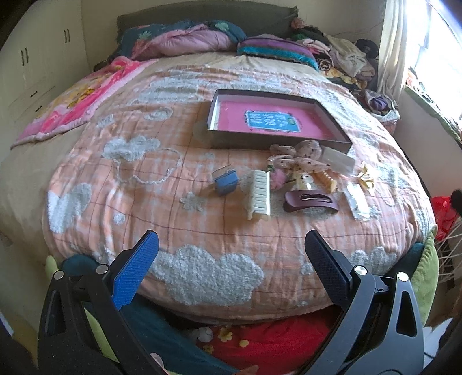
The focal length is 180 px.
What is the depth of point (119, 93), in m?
0.54
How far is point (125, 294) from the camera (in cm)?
6.2
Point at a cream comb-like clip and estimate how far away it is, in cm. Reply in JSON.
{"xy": [259, 194], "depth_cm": 23.2}
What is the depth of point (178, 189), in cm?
26.4
